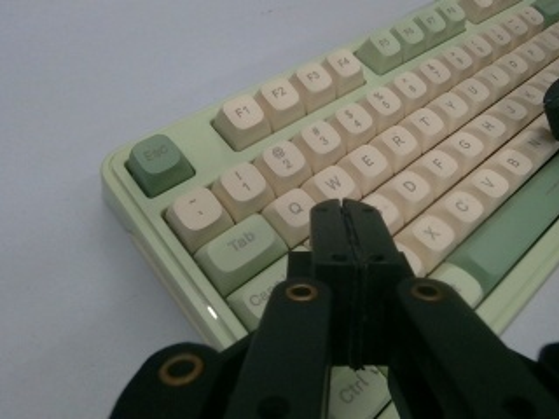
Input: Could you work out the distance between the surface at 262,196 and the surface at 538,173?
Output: 123 millimetres
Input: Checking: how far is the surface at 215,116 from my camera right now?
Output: 163 millimetres
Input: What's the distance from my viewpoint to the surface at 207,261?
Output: 125 millimetres
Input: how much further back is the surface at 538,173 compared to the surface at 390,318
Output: 90 millimetres
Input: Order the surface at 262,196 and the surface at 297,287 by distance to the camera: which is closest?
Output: The surface at 297,287
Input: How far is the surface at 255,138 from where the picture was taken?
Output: 156 millimetres
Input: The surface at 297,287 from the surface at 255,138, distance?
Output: 97 millimetres
